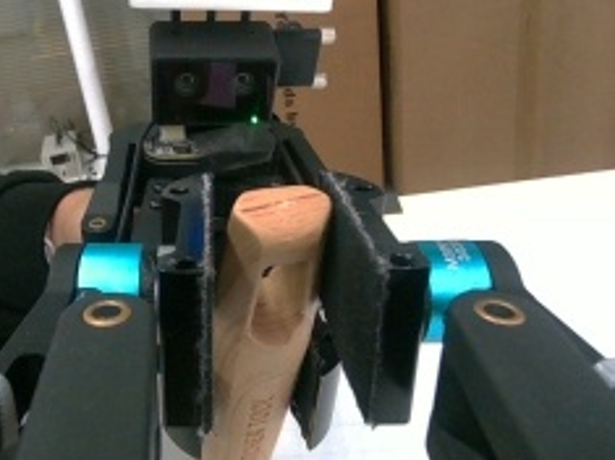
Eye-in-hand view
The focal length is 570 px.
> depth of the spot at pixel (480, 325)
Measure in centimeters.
approx. 6.9 centimeters
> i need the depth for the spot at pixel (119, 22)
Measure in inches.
approx. 83.7 inches
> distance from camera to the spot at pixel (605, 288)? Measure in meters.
approx. 0.439 meters
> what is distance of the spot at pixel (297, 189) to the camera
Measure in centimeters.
approx. 12.8 centimeters
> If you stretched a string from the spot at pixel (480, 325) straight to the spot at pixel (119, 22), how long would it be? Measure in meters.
approx. 2.346 meters
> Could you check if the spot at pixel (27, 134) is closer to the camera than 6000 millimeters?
yes
